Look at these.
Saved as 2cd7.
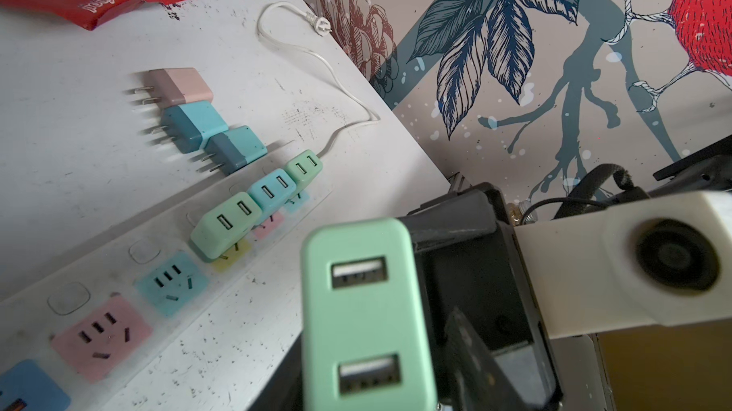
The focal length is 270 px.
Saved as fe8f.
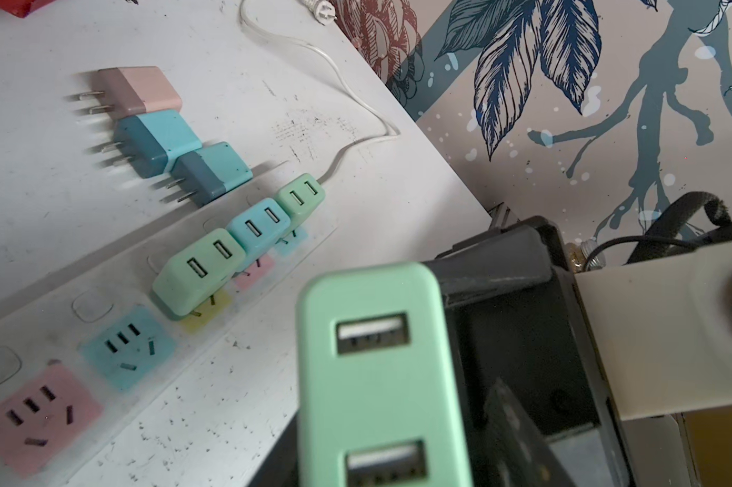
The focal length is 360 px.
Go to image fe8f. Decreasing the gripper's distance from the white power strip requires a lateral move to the left.
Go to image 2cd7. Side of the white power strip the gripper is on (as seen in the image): right
